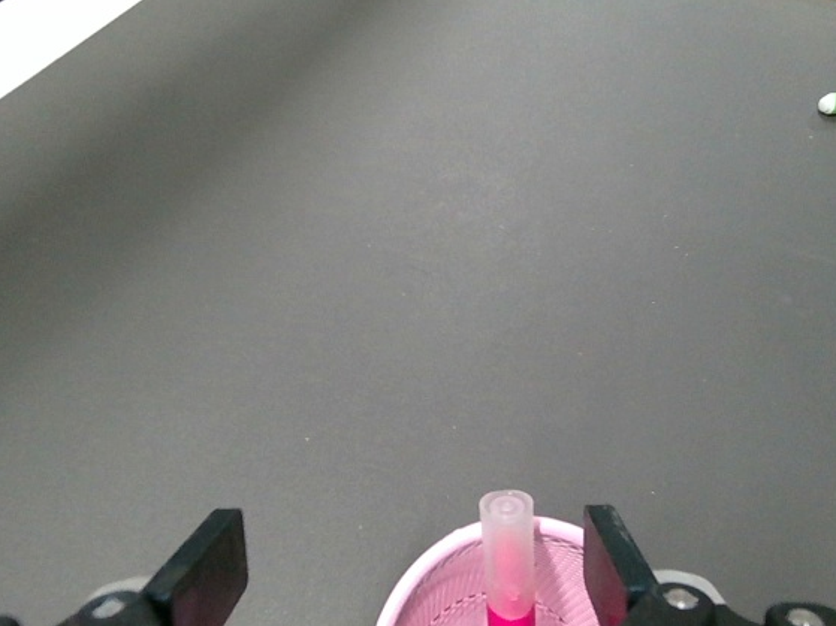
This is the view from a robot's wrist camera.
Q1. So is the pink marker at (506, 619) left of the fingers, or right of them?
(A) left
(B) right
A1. (B)

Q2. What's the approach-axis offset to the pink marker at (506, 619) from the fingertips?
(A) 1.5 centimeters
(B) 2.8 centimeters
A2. (A)

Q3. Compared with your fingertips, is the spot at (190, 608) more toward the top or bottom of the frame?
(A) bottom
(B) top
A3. (A)

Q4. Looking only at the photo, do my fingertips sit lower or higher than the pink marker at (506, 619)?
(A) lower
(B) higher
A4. (B)

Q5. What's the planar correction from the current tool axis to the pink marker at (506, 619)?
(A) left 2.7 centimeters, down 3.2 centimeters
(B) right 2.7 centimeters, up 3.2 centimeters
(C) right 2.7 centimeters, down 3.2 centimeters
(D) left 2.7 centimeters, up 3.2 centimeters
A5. (C)

